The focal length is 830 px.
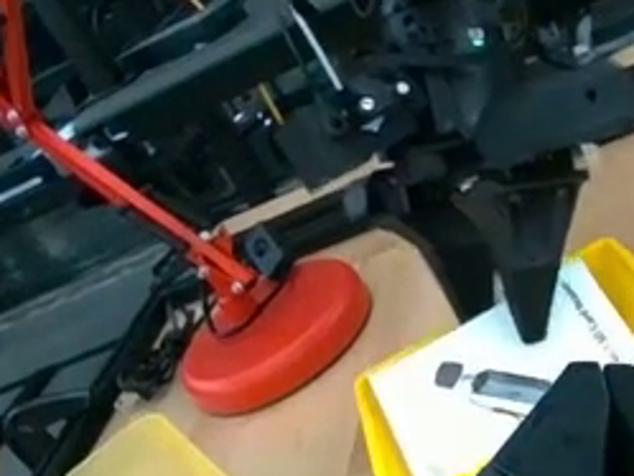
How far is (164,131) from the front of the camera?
1.123m

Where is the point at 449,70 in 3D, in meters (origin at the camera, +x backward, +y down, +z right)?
(-0.342, -0.070, 0.055)

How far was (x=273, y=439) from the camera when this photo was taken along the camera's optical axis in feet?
1.737

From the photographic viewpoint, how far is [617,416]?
0.278 feet

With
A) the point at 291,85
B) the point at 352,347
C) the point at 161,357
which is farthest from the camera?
the point at 291,85

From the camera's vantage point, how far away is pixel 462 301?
1.318 ft

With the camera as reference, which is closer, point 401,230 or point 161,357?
point 401,230

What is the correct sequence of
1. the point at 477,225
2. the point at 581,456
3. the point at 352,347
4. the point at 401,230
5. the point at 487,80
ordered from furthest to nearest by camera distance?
the point at 352,347 → the point at 401,230 → the point at 477,225 → the point at 487,80 → the point at 581,456

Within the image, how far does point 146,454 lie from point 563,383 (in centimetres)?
43.0

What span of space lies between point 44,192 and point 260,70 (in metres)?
1.387

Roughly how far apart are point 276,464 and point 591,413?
441 mm

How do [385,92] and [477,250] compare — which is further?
[477,250]

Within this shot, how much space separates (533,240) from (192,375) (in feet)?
1.053

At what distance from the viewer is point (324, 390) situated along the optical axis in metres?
0.548

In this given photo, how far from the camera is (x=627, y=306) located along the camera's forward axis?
15.29 inches

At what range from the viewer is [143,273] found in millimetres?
3803

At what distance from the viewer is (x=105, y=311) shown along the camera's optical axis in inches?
143.57

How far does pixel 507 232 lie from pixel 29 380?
3.361 meters

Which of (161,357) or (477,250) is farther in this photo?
(161,357)

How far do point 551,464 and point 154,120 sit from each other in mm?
1075

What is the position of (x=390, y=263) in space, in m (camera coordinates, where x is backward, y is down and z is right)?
(-0.658, 0.020, 0.060)

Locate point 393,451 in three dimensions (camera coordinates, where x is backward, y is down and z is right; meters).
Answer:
(-0.375, 0.098, 0.035)

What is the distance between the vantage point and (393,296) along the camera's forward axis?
60.5cm
